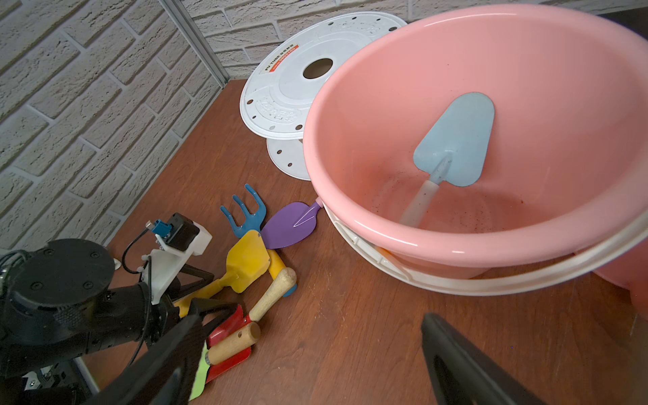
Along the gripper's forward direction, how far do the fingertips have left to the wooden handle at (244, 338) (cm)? Along the tool axis, the wooden handle at (244, 338) sits beyond the tool tip by 11.9 cm.
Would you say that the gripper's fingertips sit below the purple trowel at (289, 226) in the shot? Yes.
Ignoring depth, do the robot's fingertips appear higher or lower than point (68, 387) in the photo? In the photo, the robot's fingertips appear higher than point (68, 387).
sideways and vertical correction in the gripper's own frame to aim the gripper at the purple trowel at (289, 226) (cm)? The in-plane displacement from the gripper axis to the purple trowel at (289, 226) amounts to 4.1 cm to the left and 11.6 cm down.
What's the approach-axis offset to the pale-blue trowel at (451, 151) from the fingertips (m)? The approach-axis offset between the TCP and the pale-blue trowel at (451, 151) is 0.189 m.
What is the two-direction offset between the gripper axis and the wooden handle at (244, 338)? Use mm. To center the wooden handle at (244, 338) on the tool axis, the gripper moves 88 mm to the left and 186 mm down.
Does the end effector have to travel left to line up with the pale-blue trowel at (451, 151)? No.
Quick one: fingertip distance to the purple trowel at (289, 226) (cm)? Measured at the fingertips, my distance to the purple trowel at (289, 226) is 27.9 cm.
